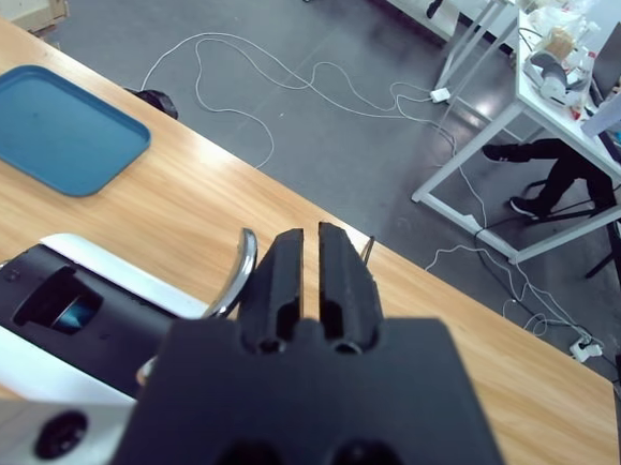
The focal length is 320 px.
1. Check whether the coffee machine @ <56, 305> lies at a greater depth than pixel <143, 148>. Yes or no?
No.
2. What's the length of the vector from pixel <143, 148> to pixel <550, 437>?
About 0.819 meters apart.
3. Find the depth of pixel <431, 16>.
It's about 3.010 meters away.
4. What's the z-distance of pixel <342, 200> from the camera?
Pixel <342, 200> sits about 1.655 meters away.
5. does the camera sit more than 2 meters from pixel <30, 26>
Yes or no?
No.
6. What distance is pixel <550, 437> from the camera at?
The camera is 0.511 meters from pixel <550, 437>.
